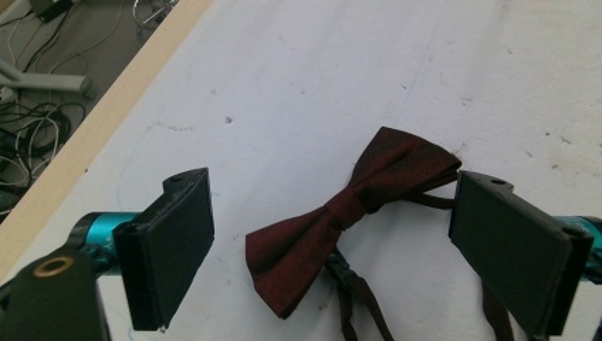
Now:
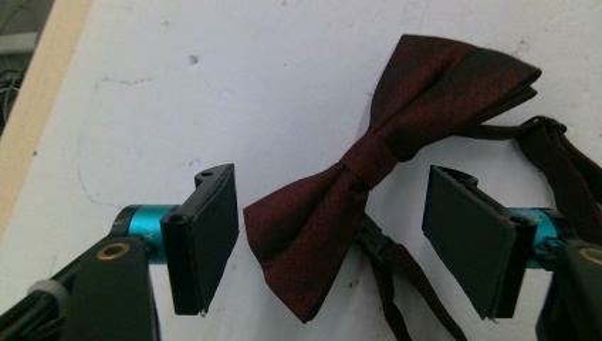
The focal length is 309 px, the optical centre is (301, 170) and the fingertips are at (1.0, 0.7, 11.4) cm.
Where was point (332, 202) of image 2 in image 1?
[314, 232]
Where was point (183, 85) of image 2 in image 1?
[217, 137]
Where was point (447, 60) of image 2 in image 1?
[408, 148]
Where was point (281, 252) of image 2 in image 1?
[270, 268]
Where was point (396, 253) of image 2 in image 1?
[359, 283]
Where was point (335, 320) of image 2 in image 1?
[304, 335]
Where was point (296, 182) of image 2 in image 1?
[289, 219]
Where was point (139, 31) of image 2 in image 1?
[192, 94]
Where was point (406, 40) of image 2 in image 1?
[383, 131]
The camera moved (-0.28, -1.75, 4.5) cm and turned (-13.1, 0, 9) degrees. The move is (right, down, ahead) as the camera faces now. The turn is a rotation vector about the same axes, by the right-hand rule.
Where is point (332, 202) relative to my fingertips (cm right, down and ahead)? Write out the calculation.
In image 1: (314, 232)
Lens distortion: small
Without the rotation = (314, 232) rotated by (13.1, 0, -9) degrees = (318, 158)
Shift in y = 158 - 202 = -44 px
Pixels from centre = 158 - 170 = -12 px
Depth = (focal length * move down - pixels from centre * move ahead) / shift = (309 * (-1.75) - (-12) * 4.5) / (-44) = (-540.75 - (-54)) / (-44) = -486.75 / (-44) = 11.1 cm
Right of the camera = (x - centre x) * depth / focal length = (332 - 301) * 11.1 / 309 = 1.1 cm
Down from the camera = (y - centre y) * depth / focal length = (202 - 170) * 11.1 / 309 = 1.1 cm
Offset = (right, down, depth) - fingertips = (1.1, 1.1, 11.1) - (1.0, 0.7, 11.4) = (0.1, 0.4, -0.3) cm
Would closing now pinch that exact spot? yes
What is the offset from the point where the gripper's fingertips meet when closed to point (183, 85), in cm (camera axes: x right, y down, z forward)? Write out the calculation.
In image 1: (217, 137)
Lens distortion: small
Without the rotation = (217, 137) rotated by (13.1, 0, -9) degrees = (203, 77)
Shift in x = 203 - 183 = 20 px
Pixels from centre = 203 - 301 = -98 px
Depth = (focal length * move right - pixels from centre * move ahead) / shift = (309 * (-0.28) - (-98) * 4.5) / 20 = (-86.52 - (-441)) / 20 = 354.48 / 20 = 17.7 cm
Right of the camera = (x - centre x) * depth / focal length = (183 - 301) * 17.7 / 309 = -6.8 cm
Down from the camera = (y - centre y) * depth / focal length = (85 - 170) * 17.7 / 309 = -4.9 cm
Offset = (right, down, depth) - fingertips = (-6.8, -4.9, 17.7) - (1.0, 0.7, 11.4) = (-7.8, -5.6, 6.3) cm
Would closing now pinch that exact spot? no
